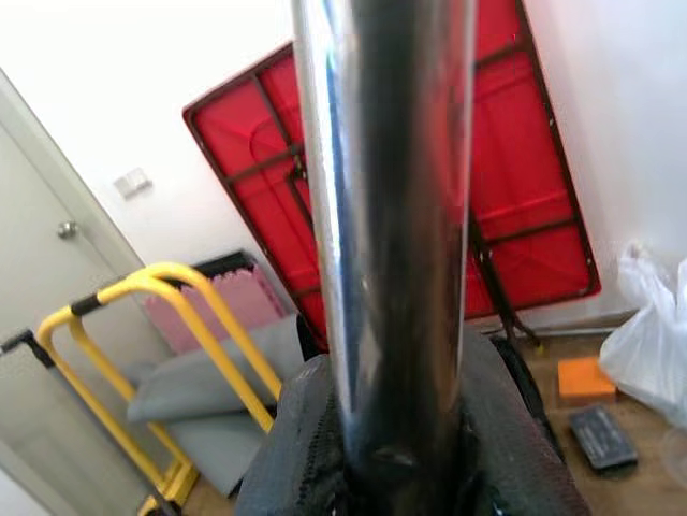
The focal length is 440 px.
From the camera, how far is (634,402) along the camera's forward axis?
3.413ft

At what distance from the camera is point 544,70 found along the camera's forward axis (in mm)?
961

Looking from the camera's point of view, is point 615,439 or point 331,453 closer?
point 331,453

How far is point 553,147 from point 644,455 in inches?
27.38

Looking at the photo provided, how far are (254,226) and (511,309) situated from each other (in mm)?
763

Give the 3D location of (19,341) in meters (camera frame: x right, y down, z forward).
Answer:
(-0.807, 0.216, 1.085)

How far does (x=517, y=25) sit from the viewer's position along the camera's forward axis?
89.1 centimetres

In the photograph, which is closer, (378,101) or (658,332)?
(378,101)

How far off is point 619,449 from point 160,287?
3.750ft

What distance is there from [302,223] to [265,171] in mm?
179

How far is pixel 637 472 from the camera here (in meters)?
0.921

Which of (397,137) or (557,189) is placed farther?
(557,189)

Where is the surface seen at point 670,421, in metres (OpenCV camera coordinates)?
(0.712, 0.365, 0.953)

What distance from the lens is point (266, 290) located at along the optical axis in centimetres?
146.0

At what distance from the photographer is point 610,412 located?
103.7 cm

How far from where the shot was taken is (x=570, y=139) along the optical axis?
3.334ft

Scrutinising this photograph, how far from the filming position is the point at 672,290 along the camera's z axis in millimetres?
963

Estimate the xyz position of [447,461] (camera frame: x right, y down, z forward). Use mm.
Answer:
(15, 31, 65)

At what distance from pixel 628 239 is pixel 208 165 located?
1128mm

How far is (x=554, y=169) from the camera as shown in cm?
100.3

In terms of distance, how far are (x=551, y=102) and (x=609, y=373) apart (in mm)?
654
